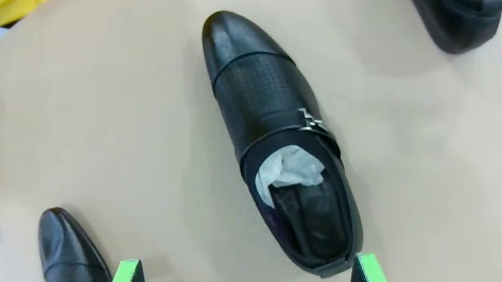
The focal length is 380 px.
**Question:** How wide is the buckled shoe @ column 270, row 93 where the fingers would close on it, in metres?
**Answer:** Approximately 0.078 metres.

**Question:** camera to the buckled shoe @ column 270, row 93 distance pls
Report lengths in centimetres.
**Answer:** Approximately 32.6 centimetres.

